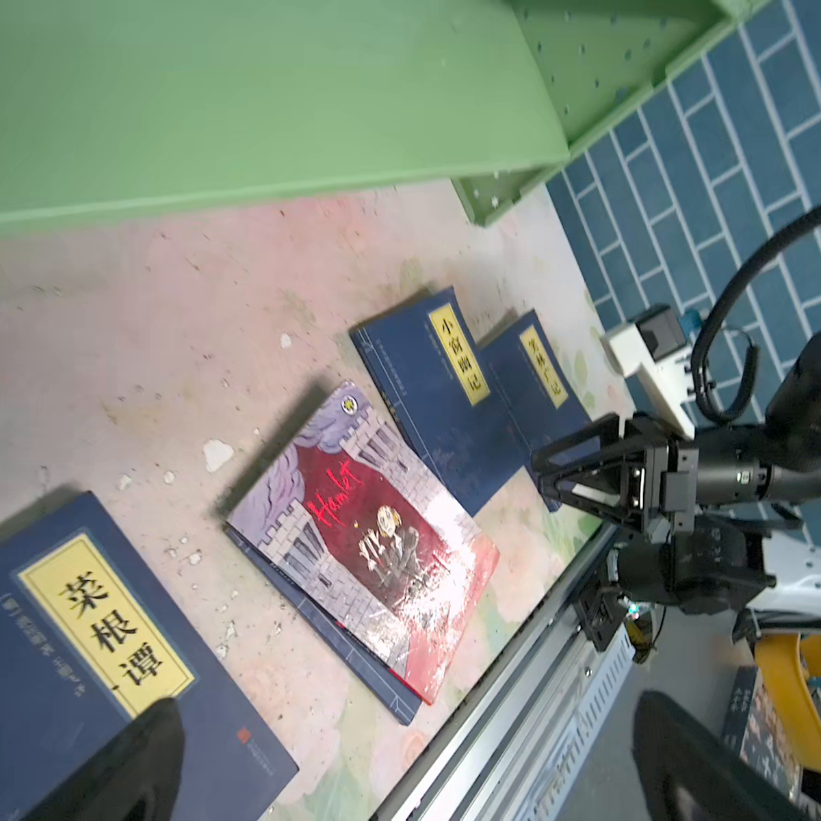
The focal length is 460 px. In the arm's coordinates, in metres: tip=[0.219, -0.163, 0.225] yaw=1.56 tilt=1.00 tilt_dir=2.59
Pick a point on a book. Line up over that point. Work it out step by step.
Book: pixel (349, 514)
Spot straight below the gripper: (161, 664)
Gap right in the picture ≈ 0.111 m
Gap up in the picture ≈ 0.087 m
Picture right, in the arm's axes = (cos(yaw), sin(yaw)) = (cos(1.56), sin(1.56)) = (0.011, 1.000)
Picture up, in the arm's axes = (-sin(yaw), cos(yaw)) = (-1.000, 0.011)
Move = gap right × picture right + gap up × picture up = 0.111 × (0.011, 1.000) + 0.087 × (-1.000, 0.011) = (-0.086, 0.112) m
Goal = tip + move = (0.219, -0.163) + (-0.086, 0.112) = (0.133, -0.051) m
Length of the move = √((-0.086)² + 0.112²) = 0.141 m
Lined up to begin with (within 0.02 m)? 0.141 ≥ 0.02, so no
